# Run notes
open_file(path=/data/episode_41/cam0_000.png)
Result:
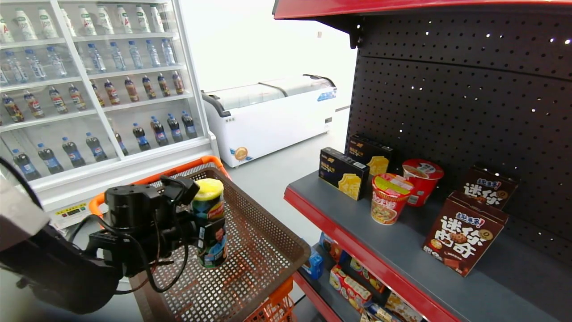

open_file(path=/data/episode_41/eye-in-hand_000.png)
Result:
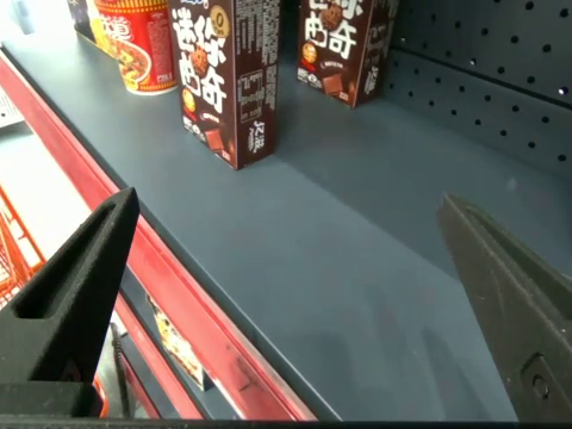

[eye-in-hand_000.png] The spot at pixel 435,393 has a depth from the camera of 0.216 meters.
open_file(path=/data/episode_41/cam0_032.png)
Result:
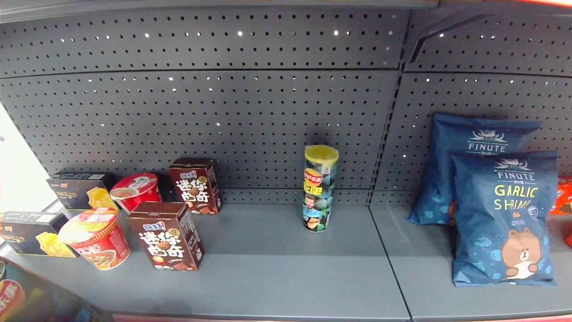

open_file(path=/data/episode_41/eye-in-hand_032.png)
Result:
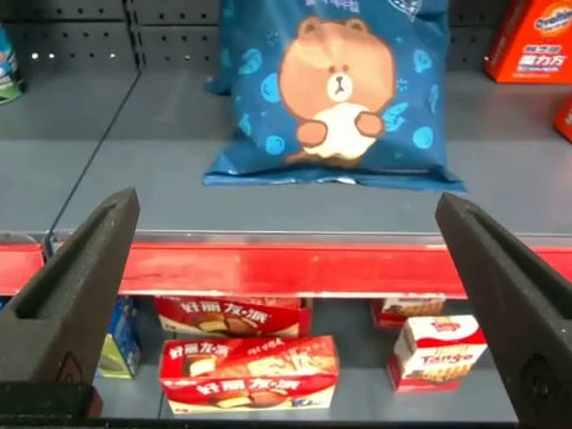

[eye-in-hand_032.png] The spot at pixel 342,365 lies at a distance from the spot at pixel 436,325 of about 0.170 meters.
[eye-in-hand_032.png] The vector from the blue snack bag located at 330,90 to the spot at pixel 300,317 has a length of 0.432 meters.
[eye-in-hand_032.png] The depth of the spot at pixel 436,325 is 0.557 meters.
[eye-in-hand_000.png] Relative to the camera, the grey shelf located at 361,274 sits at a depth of 0.268 meters.
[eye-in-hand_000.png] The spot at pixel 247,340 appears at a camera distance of 0.234 meters.
